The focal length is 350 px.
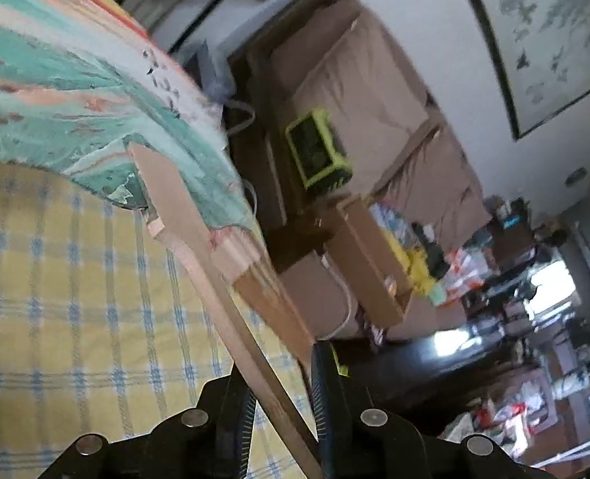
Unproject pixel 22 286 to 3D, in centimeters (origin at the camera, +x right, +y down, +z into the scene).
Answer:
(-17.4, 2.7, 17.1)

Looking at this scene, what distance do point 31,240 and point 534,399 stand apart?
2307 mm

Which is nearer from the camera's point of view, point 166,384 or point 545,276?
point 166,384

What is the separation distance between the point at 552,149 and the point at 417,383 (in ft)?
6.516

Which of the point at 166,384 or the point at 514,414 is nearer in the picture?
the point at 166,384

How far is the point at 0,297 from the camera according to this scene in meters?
0.155

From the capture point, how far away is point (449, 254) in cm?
153.4

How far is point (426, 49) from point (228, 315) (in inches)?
57.19

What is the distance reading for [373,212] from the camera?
1.136m

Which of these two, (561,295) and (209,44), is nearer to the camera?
(209,44)

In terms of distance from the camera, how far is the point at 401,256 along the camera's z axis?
1.138 m

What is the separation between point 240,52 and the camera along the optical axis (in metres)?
0.960

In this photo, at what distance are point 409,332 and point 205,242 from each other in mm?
1311

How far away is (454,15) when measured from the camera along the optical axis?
3.423ft

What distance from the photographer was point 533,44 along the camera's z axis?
46.66 inches

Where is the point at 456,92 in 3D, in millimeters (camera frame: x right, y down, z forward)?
(769, -709, 1430)

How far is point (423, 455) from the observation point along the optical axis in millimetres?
61

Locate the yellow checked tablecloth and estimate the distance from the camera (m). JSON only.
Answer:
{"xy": [23, 306], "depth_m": 0.166}
